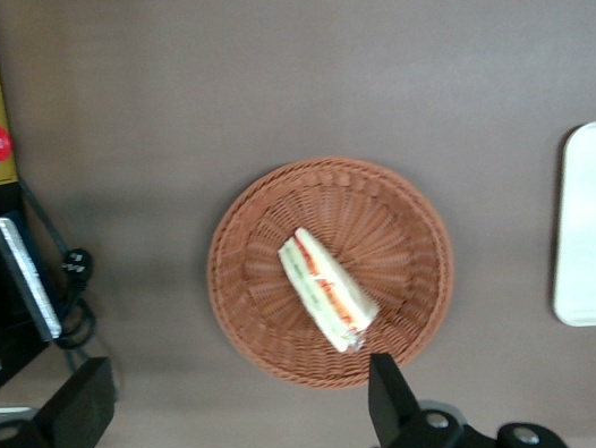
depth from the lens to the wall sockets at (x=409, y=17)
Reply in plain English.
I can't spot any wall sockets.
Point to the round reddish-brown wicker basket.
(x=250, y=311)
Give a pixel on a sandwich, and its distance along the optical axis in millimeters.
(x=324, y=290), 495 mm
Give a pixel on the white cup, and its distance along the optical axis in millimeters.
No white cup in view, so I can't say.
